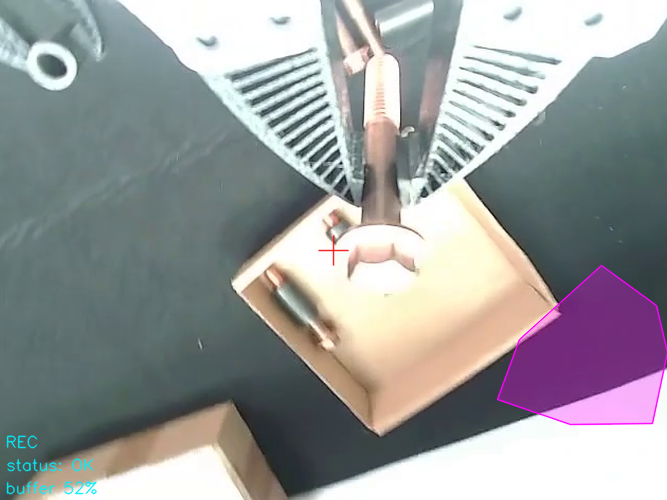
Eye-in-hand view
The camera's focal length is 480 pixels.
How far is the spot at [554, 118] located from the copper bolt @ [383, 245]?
Around 27.2 cm
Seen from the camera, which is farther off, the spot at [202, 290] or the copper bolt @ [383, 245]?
The spot at [202, 290]
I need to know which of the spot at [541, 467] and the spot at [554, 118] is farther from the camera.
The spot at [541, 467]
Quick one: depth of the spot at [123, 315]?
Around 42.8 cm
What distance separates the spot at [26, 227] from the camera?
Around 40.3 cm
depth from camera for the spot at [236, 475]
Around 41.9 cm
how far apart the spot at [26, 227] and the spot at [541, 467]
Around 46.7 cm
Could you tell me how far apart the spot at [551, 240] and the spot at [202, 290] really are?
Around 28.6 cm
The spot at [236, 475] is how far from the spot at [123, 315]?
Around 17.1 cm
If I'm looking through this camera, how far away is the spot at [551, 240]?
Around 37.1 cm
